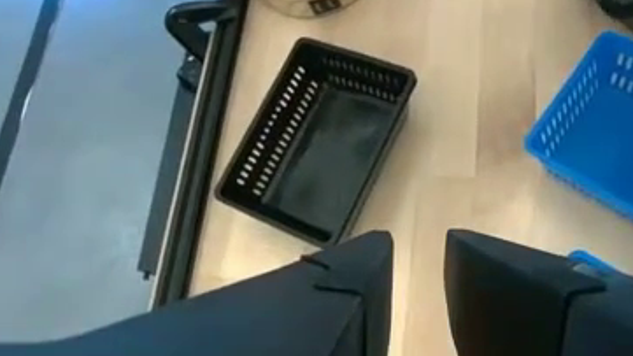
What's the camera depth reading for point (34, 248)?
Approx. 1.72 m.
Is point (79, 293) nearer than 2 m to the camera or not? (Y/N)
Y.
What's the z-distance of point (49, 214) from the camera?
Approx. 1.75 m.
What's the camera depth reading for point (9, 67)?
Approx. 2.02 m.
